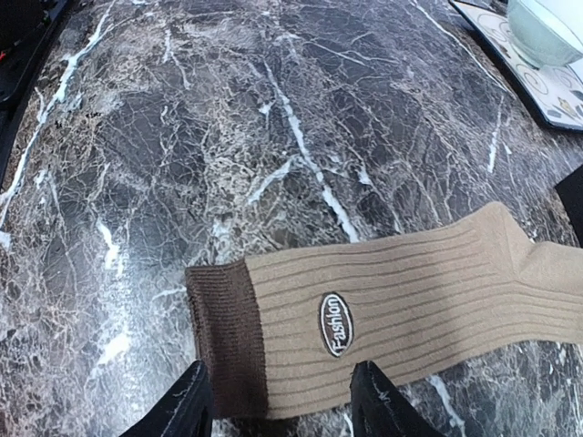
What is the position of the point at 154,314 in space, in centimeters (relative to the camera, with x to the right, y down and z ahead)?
(-5.6, 4.2, 12.4)

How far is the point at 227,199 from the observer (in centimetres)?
15.1

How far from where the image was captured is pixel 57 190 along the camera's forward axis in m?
0.142

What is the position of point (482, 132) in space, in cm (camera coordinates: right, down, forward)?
(15.4, -6.7, 20.0)

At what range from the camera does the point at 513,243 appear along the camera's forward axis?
0.157 meters

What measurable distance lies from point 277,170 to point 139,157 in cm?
7.6

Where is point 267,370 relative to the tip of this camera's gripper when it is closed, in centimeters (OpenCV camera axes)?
(-0.7, 1.1, 2.6)

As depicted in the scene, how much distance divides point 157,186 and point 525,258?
0.218 meters

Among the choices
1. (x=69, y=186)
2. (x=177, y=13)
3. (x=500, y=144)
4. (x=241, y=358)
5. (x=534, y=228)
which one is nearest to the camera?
(x=241, y=358)

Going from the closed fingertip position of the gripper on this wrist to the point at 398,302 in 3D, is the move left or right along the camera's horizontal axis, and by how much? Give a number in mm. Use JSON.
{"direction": "right", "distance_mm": 55}

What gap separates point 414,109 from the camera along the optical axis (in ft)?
0.647

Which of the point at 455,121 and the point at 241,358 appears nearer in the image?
the point at 241,358

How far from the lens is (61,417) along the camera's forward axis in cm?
9.6

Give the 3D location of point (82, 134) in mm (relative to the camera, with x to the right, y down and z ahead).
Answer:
(-122, -52, 159)

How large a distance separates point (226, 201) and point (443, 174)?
0.131 meters

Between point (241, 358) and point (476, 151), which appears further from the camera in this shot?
point (476, 151)

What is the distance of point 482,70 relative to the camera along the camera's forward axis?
24.4cm

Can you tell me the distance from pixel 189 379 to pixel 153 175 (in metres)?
0.109

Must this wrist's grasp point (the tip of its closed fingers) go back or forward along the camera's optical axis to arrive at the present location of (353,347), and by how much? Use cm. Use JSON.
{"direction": "forward", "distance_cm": 3.4}

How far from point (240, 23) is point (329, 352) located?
244 mm

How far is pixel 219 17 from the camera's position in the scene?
0.221 meters

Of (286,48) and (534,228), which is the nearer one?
(534,228)

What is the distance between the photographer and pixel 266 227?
0.485ft

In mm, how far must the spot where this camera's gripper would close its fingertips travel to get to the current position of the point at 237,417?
37

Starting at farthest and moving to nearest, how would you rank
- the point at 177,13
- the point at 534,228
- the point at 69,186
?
the point at 177,13 → the point at 534,228 → the point at 69,186

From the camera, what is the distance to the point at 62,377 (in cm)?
10.4

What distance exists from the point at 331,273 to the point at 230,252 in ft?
0.154
